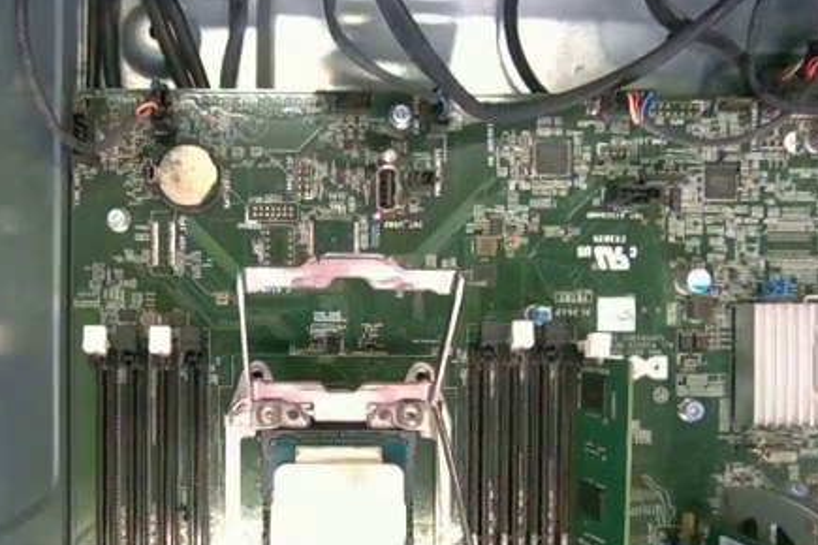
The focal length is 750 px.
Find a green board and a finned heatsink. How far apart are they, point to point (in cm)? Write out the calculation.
Green board: at (572, 213), depth ≈ 25.2 cm
Finned heatsink: at (811, 358), depth ≈ 24.3 cm
Gap in the image plane ≈ 9.1 cm
Depth gap = 25.2 − 24.3 = 0.9 cm
Total distance = √(gap in the image plane² + depth gap²) = √(9.1² + 0.9²) = 9.1 cm
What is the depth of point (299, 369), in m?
0.251
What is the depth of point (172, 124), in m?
0.250
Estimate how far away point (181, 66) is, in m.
0.260
